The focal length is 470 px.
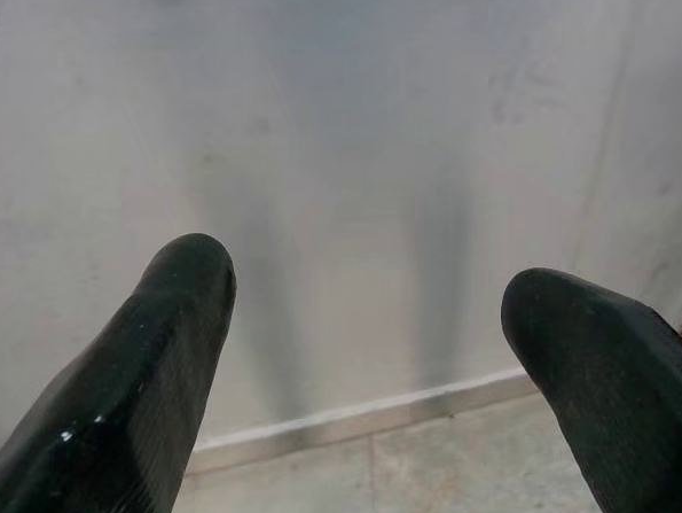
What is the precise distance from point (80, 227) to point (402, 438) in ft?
2.29

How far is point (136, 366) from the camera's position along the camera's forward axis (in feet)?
0.20

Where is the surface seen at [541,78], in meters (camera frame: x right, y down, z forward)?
(0.252, -0.224, 0.581)

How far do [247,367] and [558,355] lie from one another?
0.75 meters

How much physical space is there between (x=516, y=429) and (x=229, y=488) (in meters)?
0.57

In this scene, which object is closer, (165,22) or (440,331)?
(165,22)

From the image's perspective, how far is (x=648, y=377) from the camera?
6.3 cm

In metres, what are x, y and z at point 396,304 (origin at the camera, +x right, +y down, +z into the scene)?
(0.091, 0.079, 0.774)

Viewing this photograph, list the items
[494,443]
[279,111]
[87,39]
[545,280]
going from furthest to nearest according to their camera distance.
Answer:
[494,443] > [279,111] > [87,39] > [545,280]

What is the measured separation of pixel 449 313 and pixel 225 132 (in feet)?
1.59

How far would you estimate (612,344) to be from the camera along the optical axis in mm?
71

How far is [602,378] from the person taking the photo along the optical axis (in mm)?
72

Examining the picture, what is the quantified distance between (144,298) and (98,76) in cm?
50.8

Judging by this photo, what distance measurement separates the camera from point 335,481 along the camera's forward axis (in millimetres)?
885

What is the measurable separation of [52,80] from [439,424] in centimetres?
86.6

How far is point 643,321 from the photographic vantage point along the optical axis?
7.2 centimetres

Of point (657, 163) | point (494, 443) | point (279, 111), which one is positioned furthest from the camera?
point (494, 443)

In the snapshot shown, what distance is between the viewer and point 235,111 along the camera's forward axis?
537mm

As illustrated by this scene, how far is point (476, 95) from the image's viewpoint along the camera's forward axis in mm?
577

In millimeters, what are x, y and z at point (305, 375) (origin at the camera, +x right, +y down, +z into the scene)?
(-63, 210, 826)

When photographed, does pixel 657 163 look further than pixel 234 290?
Yes

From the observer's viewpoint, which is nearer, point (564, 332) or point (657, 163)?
point (564, 332)

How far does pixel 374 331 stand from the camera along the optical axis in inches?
31.41
